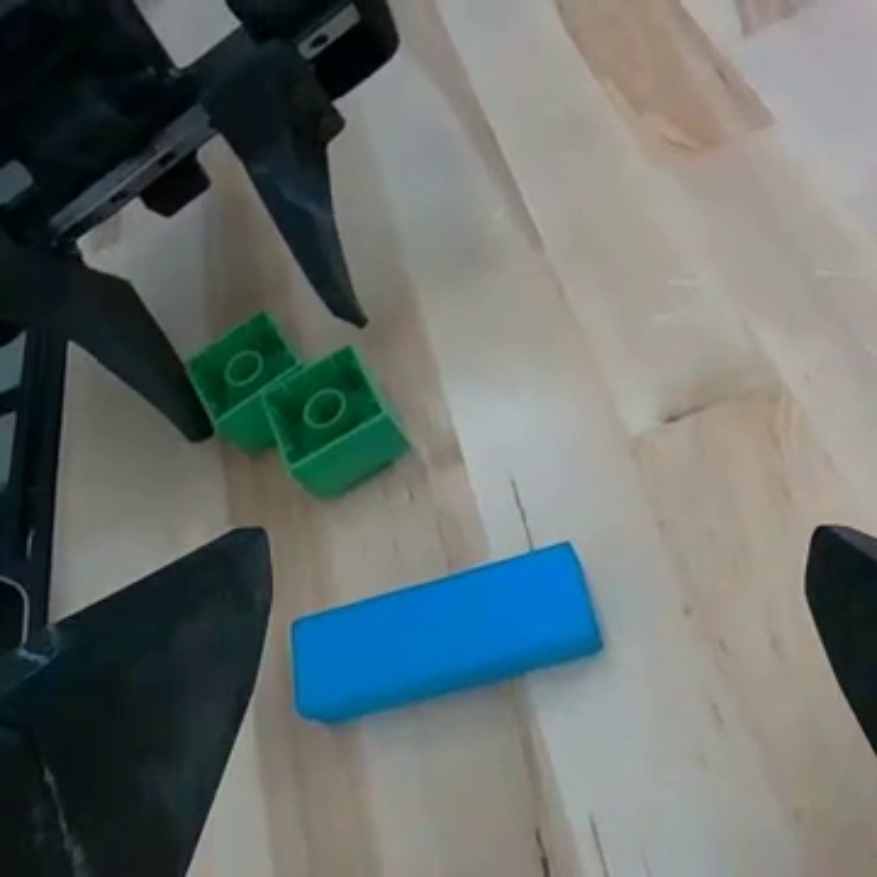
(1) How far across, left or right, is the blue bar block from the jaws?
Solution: 18 millimeters to the left
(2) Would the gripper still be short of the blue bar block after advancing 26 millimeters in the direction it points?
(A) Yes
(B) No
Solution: (A)
